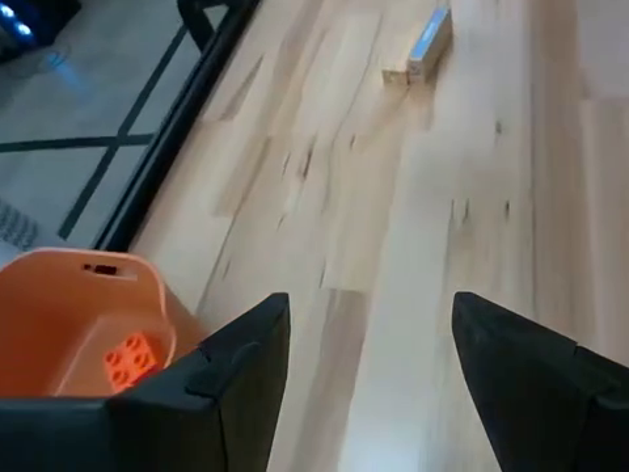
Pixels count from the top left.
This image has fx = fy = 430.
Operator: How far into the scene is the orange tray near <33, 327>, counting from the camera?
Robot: 30.9cm
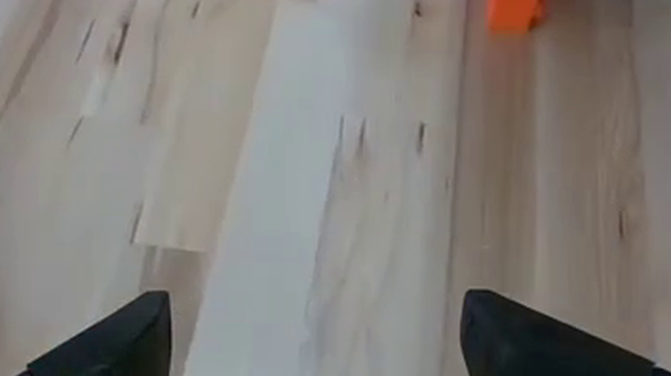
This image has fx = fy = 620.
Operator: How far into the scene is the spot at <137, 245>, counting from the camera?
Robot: 26.7cm
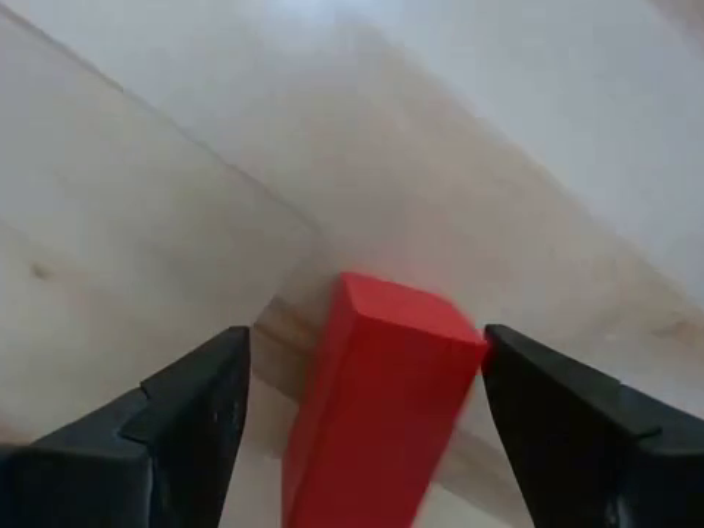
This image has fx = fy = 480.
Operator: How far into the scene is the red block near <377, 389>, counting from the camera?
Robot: 9.9cm
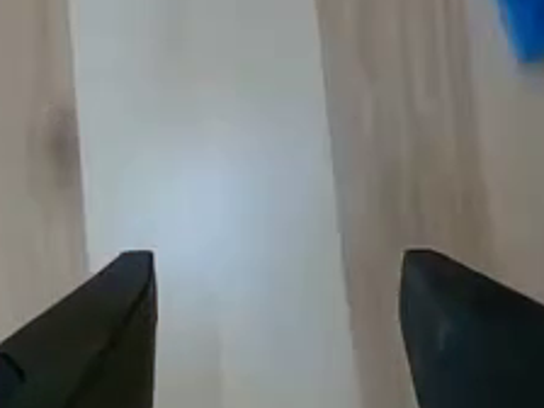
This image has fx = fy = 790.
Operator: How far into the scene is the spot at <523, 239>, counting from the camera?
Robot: 25.2cm
